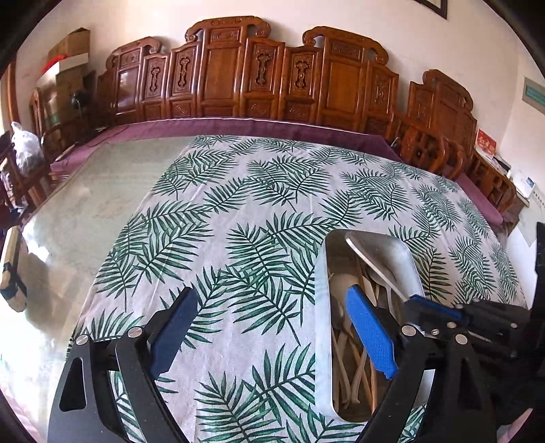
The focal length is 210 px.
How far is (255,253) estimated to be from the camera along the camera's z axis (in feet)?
0.894

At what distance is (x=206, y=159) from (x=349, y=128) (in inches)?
37.92

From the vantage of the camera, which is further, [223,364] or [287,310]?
[287,310]

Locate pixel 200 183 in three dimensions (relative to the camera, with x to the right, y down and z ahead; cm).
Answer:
(-13.6, -9.3, 37.7)

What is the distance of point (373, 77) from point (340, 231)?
1202 mm

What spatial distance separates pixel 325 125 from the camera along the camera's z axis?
1.058m

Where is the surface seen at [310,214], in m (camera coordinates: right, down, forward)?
(0.063, -0.029, 0.338)

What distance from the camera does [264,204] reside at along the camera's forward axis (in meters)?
0.344

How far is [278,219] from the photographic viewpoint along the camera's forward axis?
0.322 metres

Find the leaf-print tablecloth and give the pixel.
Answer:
[259, 204]

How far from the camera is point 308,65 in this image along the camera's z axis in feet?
2.890

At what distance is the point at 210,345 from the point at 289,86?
1211mm

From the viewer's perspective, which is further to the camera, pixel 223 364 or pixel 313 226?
pixel 313 226

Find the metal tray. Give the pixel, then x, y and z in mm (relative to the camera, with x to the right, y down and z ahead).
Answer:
[322,307], at (48, 72, 189)

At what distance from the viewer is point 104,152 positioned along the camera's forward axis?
1.600 feet

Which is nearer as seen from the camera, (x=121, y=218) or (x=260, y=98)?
(x=121, y=218)

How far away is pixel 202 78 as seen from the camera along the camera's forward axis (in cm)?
93.6

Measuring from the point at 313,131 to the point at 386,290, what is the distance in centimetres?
91.6

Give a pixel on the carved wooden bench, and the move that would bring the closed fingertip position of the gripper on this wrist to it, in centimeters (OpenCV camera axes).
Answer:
(238, 75), offset (-18.6, -91.5, 79.8)

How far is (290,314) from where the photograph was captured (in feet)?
0.717
